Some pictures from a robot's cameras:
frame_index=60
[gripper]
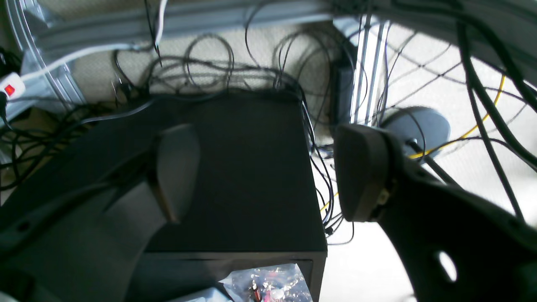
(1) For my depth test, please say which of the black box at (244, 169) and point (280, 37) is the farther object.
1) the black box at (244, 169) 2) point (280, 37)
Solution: 2)
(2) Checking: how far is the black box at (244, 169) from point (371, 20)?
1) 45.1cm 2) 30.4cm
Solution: 1)
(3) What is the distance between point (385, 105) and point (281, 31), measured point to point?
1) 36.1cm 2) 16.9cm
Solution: 1)
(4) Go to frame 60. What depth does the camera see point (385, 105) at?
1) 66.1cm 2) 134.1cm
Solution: 1)
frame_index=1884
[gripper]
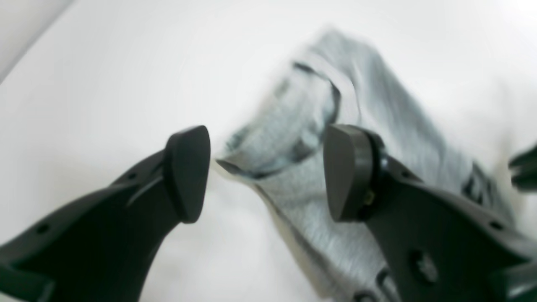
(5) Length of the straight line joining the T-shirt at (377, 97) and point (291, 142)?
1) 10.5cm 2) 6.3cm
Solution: 1)
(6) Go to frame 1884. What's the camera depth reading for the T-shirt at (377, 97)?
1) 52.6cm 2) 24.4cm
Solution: 2)
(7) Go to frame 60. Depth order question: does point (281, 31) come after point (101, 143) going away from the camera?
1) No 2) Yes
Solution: 2)
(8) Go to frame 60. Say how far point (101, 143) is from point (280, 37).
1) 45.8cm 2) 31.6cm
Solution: 1)
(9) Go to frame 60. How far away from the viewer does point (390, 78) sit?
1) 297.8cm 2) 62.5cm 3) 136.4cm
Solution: 2)
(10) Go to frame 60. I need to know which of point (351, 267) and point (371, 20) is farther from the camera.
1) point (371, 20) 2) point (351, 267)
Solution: 2)
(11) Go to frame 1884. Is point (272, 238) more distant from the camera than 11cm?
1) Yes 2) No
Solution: 1)
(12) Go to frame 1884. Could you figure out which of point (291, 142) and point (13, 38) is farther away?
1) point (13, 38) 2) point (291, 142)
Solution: 1)
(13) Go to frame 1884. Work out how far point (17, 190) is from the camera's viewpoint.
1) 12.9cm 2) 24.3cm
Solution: 2)
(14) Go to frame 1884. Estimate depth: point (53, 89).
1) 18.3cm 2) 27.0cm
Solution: 2)
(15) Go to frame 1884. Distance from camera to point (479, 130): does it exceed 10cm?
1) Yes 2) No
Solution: 1)
